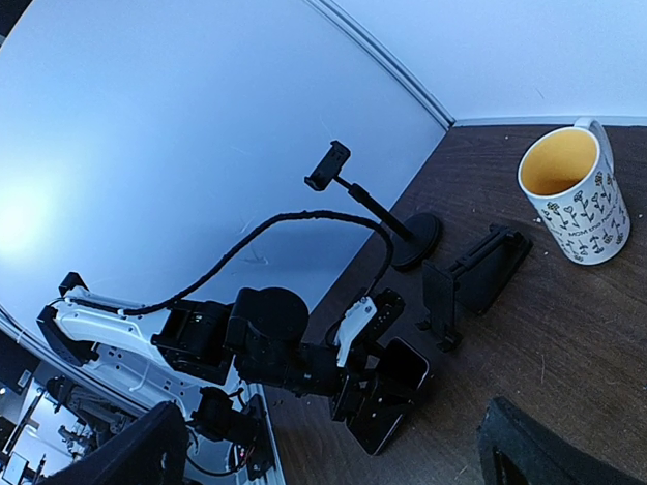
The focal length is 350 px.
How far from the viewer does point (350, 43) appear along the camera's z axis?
0.67 metres

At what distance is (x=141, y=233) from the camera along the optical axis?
2.148 ft

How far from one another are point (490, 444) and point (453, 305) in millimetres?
296

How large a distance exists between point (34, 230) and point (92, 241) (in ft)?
0.49

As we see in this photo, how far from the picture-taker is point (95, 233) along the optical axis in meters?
0.62

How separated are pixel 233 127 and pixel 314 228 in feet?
0.88

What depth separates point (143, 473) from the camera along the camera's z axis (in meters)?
0.07

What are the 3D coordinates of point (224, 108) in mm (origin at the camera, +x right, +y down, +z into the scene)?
(-196, -264, 640)

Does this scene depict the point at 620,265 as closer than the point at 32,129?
Yes

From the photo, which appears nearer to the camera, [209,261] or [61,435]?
[209,261]

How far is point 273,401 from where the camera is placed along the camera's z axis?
633mm

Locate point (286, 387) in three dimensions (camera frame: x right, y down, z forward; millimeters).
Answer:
(-40, 153, 350)

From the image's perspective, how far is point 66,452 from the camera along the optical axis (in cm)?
264.4

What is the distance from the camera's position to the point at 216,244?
2.313ft

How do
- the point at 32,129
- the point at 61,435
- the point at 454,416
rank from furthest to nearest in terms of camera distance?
the point at 61,435, the point at 32,129, the point at 454,416

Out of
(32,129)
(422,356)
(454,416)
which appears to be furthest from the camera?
(32,129)

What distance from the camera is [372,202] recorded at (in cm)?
53.8

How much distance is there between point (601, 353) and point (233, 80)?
0.72 metres

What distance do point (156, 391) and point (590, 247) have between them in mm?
605

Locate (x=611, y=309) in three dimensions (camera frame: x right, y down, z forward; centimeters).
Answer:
(27.2, 6.5, 25.1)

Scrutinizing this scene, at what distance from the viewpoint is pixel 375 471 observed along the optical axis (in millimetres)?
360

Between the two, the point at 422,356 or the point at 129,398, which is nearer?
the point at 422,356

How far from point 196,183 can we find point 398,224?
15.66 inches
